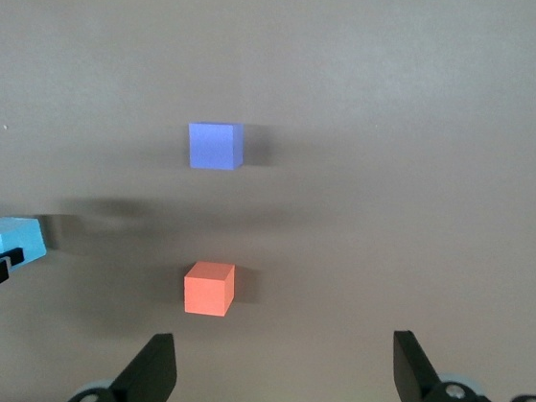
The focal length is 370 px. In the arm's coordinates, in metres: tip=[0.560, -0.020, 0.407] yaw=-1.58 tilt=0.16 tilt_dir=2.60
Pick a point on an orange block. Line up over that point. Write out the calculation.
Orange block: pixel (210, 290)
Where the gripper would land: (320, 175)
Error right in the image ≈ -0.163 m
Error up in the image ≈ -0.163 m
Image right, in the arm's axes = (cos(yaw), sin(yaw)) = (cos(-1.58), sin(-1.58)) = (-0.009, -1.000)
Image up, in the arm's axes = (-sin(yaw), cos(yaw)) = (1.000, -0.009)
Move = error right × image right + error up × image up = -0.163 × (-0.009, -1.000) + (-0.163) × (1.000, -0.009) = (-0.162, 0.164) m
New position = tip + move = (0.560, -0.020) + (-0.162, 0.164) = (0.398, 0.144) m
Length of the move = √((-0.162)² + 0.164²) = 0.231 m
Already lined up (within 0.02 m)? 0.231 ≥ 0.02, so no
